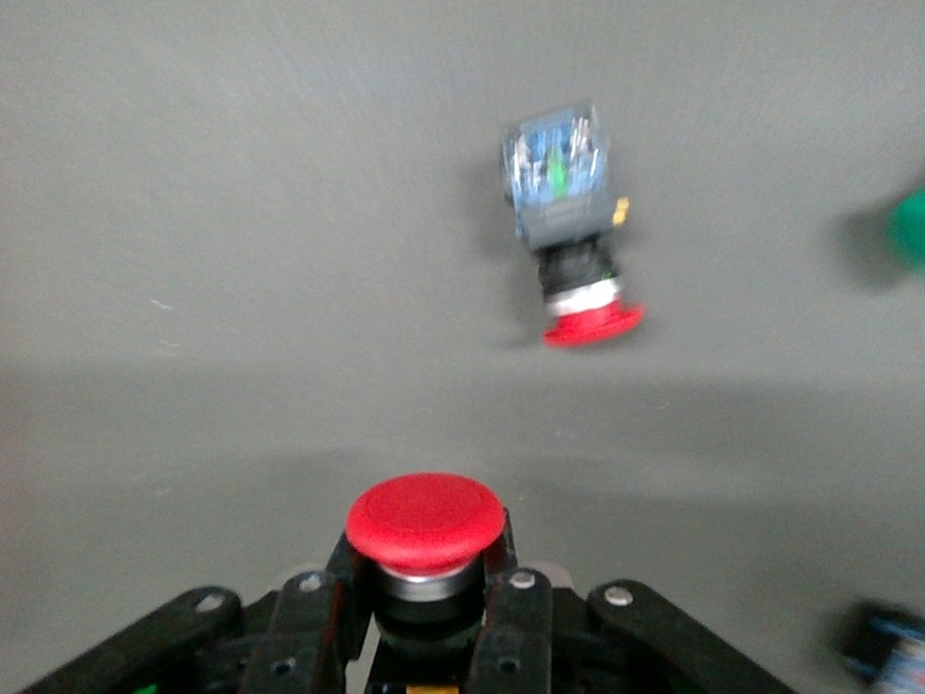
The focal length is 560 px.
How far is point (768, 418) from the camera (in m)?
0.240
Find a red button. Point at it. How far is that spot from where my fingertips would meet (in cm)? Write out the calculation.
Where the fingertips would meet: pixel (431, 565), depth ≈ 16.4 cm
Red button: pixel (425, 524), depth ≈ 13.8 cm
Ahead = object depth − fingertip depth = 13.8 − 16.4 = -2.6 cm
Right of the fingertips ≈ 0.0 cm
Down from the fingertips ≈ -2.0 cm
Straight-line distance = √(ahead² + right² + down²) = √((-2.6)² + 0.0² + (-2.0)²) = 3.3 cm
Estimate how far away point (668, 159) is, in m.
0.221
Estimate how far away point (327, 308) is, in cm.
23.9
